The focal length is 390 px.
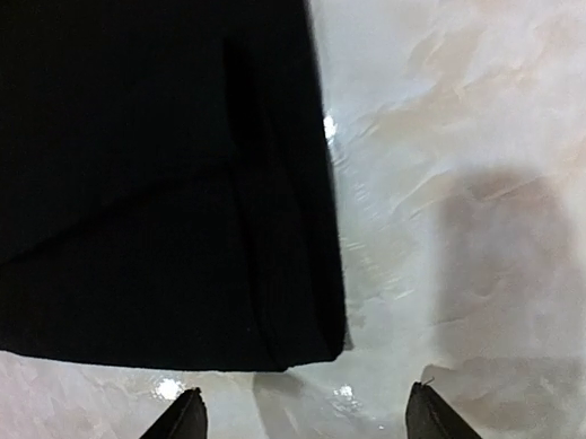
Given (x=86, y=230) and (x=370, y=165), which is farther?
(x=86, y=230)

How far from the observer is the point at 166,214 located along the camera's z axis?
0.123 m

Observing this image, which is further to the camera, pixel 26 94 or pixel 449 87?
pixel 26 94

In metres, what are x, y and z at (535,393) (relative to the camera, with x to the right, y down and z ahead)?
(0.076, 0.055, 0.096)

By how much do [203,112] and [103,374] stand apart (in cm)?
11.7

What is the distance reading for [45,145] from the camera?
13.8cm

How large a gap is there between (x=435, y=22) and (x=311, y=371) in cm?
11.4

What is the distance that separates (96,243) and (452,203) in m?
0.124

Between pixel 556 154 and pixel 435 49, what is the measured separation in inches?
1.82

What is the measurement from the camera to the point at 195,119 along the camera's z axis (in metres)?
0.115

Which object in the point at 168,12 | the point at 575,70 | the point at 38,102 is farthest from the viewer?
the point at 38,102

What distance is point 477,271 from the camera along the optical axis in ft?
0.328

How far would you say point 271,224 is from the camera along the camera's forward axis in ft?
0.368

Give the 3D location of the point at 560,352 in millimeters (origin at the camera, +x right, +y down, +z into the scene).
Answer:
(81, 41, 93)

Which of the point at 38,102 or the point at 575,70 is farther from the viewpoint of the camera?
the point at 38,102

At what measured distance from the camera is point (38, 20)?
13.8cm

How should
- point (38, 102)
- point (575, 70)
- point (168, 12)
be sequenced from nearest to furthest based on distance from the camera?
point (575, 70), point (168, 12), point (38, 102)

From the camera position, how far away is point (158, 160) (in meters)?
0.121

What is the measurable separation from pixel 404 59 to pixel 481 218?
0.165ft

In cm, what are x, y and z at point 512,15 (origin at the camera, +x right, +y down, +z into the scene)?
(6.5, -6.0, 9.0)

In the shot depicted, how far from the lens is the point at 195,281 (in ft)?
0.397

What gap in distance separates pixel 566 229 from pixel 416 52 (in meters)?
0.067

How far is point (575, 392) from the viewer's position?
92 mm
